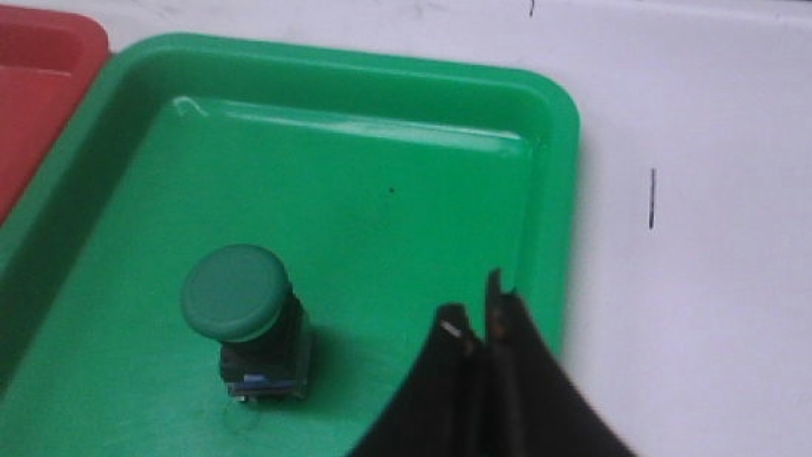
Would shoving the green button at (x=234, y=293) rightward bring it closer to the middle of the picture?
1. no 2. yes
2
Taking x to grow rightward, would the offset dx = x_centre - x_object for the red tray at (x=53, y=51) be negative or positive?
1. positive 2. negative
1
